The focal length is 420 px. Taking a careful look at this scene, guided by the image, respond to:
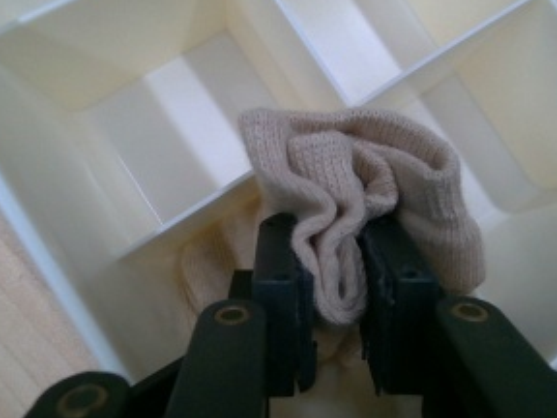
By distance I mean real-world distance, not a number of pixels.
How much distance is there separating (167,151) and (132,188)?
0.017 meters

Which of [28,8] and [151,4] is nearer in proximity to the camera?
[151,4]

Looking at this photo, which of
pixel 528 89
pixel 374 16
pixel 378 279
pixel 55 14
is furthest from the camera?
pixel 374 16

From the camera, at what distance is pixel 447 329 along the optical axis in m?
0.062

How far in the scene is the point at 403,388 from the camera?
0.074m

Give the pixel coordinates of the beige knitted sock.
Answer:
[360,192]

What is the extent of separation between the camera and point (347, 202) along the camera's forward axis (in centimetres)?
8.2

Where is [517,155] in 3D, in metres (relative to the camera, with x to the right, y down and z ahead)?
(0.086, -0.019, 0.148)

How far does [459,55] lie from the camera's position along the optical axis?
12.5 centimetres

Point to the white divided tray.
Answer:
(33, 202)

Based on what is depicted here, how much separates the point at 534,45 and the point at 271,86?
8.0 cm

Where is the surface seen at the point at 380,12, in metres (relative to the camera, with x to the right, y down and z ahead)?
(0.037, -0.072, 0.153)

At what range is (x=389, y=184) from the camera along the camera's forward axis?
0.270ft

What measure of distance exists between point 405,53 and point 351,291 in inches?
4.17

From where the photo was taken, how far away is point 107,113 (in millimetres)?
142

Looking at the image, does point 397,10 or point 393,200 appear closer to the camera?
point 393,200

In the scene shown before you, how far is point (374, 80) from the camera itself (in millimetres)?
150

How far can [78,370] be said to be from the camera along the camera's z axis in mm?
133

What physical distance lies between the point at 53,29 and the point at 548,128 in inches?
5.69
